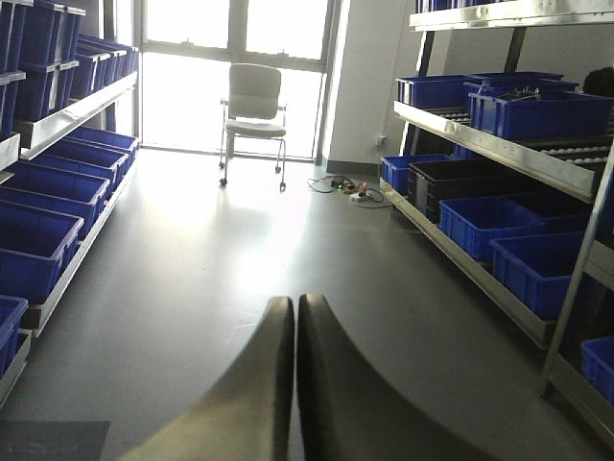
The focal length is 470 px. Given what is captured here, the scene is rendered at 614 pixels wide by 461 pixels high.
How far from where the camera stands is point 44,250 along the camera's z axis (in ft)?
5.60

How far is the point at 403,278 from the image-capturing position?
2363mm

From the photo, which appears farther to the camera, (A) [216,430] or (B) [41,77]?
(B) [41,77]

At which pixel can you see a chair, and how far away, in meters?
(253,107), 3.882 meters

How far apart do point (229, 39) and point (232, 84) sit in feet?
1.94

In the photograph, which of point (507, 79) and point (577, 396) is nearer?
point (577, 396)

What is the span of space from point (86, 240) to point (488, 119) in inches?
69.50

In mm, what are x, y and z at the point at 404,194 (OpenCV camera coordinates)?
(694, -96, 3046)

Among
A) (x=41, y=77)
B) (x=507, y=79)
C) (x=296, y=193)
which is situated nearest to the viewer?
(x=41, y=77)

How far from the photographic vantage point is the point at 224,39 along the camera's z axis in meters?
4.22

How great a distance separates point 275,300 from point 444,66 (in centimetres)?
441.3

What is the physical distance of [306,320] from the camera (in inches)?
3.96

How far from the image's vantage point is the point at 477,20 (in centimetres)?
234.4

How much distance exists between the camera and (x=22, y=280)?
4.609 feet

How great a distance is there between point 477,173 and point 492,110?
2.537 ft

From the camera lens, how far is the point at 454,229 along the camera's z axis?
7.564 ft

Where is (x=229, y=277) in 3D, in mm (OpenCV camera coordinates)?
(-311, 315, 2199)

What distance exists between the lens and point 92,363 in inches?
60.51
